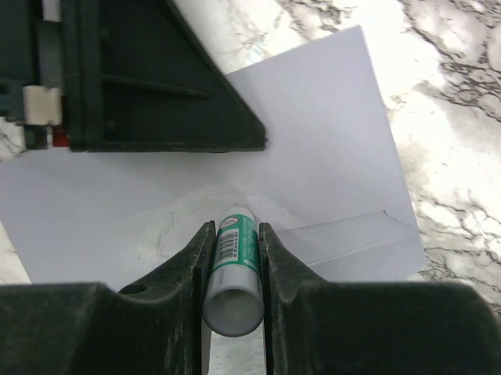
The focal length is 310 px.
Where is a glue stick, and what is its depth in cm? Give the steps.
Location: (233, 306)
Endpoints: (211, 271), (259, 271)
Apparent span = 259 - 211 = 48 px
True span ~ 1.6 cm
Depth = focal length * true span / apparent span = 310 * 1.6 / 48 = 10.3 cm
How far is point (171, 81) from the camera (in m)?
0.12
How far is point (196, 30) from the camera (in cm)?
15.3
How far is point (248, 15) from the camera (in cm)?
15.0
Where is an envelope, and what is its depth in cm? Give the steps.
Location: (86, 216)
Endpoints: (20, 258), (395, 148)
Apparent span = sqrt((395 - 20)**2 + (258 - 148)**2) = 391 px
True span ~ 22.4 cm
Depth = focal length * true span / apparent span = 310 * 22.4 / 391 = 17.8 cm
